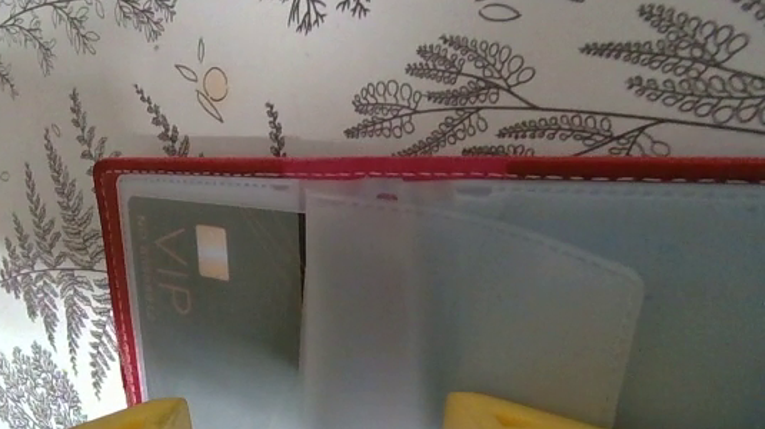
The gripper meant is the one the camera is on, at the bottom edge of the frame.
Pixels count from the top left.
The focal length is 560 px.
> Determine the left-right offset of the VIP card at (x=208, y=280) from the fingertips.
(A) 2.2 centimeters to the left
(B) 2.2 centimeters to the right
A
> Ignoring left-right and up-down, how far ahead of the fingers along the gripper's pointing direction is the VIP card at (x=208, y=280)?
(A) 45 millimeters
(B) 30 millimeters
B
